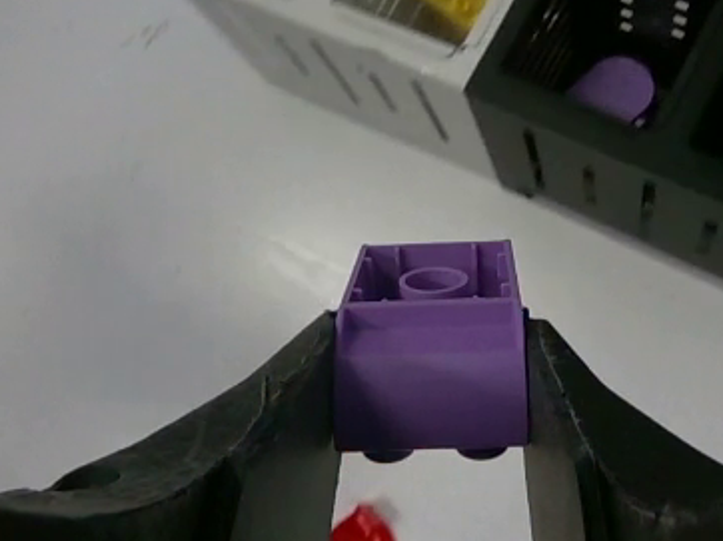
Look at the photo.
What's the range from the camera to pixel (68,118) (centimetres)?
59.0 centimetres

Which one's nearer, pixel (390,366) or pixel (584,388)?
pixel (584,388)

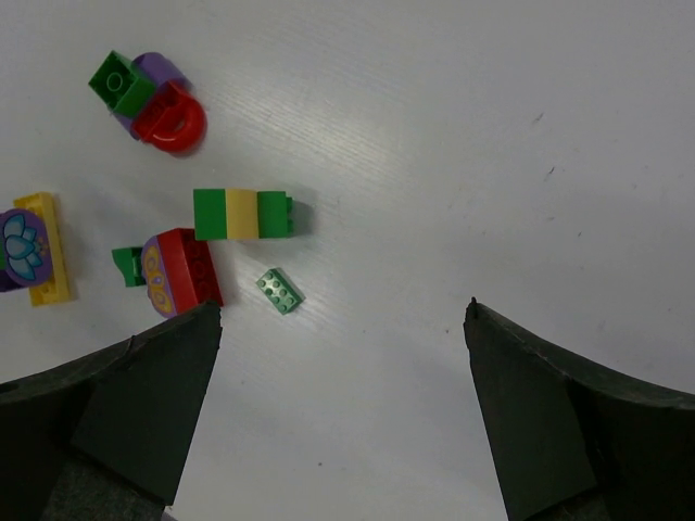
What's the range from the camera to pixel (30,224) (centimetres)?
34.6 centimetres

